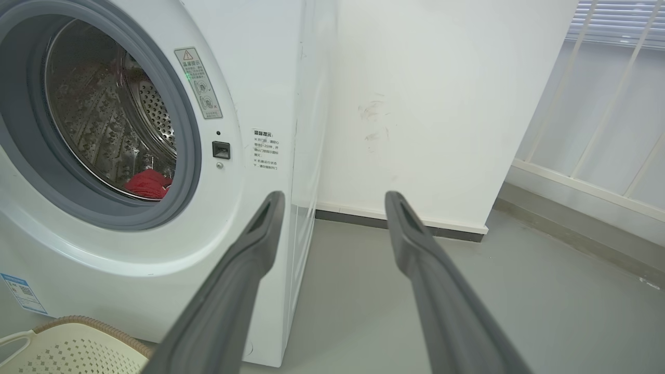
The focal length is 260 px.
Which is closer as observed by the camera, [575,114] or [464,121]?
[464,121]

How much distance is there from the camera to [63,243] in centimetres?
43.4

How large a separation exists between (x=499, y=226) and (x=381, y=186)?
0.652m

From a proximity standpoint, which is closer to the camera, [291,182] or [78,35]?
[291,182]

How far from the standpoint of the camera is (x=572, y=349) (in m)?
0.652

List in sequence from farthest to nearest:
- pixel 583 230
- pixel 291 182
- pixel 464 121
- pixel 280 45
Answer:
pixel 583 230
pixel 464 121
pixel 291 182
pixel 280 45

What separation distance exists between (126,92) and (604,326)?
1.563 m

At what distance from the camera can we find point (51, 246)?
1.397 feet

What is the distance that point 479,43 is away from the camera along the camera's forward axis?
0.765 m

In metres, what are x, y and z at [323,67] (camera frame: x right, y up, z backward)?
(-0.014, 0.211, -0.465)

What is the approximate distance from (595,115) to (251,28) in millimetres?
1560

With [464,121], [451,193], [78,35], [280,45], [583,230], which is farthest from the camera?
[583,230]

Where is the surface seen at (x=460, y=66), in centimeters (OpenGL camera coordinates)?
(40.3, 36.9, -79.8)

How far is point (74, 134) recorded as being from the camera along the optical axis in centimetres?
53.8

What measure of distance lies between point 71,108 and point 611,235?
196.5 cm

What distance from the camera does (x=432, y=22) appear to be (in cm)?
75.4

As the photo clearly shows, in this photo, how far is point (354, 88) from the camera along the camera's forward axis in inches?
33.68

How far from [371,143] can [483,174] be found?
1.402 feet

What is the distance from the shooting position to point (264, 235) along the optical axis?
87 mm

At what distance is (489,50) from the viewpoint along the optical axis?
0.769 meters

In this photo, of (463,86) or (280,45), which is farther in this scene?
(463,86)

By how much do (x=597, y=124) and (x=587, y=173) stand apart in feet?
0.747

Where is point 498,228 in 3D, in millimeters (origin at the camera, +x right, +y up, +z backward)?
(773, -203, -1176)
